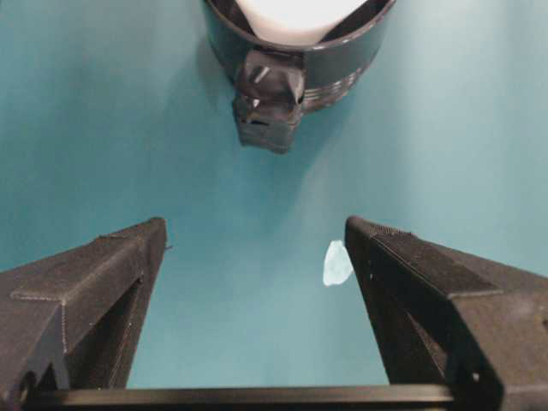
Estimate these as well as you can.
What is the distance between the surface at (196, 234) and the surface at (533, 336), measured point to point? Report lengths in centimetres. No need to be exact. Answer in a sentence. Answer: distance from the surface at (196, 234) to the surface at (533, 336) is roughly 16 cm
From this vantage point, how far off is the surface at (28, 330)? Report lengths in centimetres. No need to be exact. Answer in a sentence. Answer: Along the camera's viewing axis, the surface at (28, 330) is 9 cm out.
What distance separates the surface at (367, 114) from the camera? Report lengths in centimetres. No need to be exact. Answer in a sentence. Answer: The estimated depth of the surface at (367, 114) from the camera is 24 cm.
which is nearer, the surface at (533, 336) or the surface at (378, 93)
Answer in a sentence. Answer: Looking at the surface at (533, 336) and the surface at (378, 93), what sits nearer the lens is the surface at (533, 336).
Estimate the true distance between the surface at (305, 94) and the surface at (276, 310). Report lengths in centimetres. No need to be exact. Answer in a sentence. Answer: The 3D distance between the surface at (305, 94) and the surface at (276, 310) comes to 9 cm.
